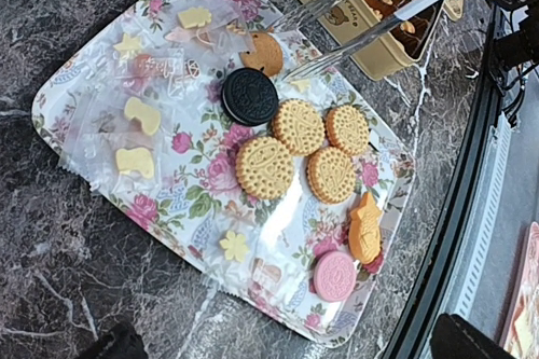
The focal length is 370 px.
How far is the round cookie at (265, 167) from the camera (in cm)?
27.9
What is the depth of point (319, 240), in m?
0.299
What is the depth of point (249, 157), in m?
0.266
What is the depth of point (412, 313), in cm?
34.7
